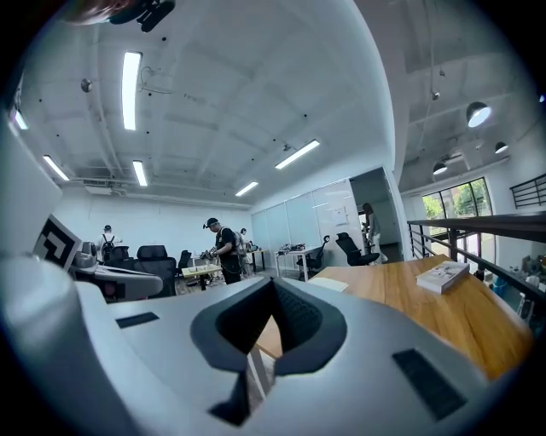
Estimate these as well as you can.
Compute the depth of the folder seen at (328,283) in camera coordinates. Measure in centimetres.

approx. 62.2 centimetres

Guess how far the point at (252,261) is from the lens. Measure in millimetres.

approx. 4995 millimetres

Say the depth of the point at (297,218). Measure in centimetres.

approx. 411.8 centimetres

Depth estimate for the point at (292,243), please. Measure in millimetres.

approx. 4194 millimetres

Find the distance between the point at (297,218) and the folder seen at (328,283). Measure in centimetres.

approx. 353.9 centimetres

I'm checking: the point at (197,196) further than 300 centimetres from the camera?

yes

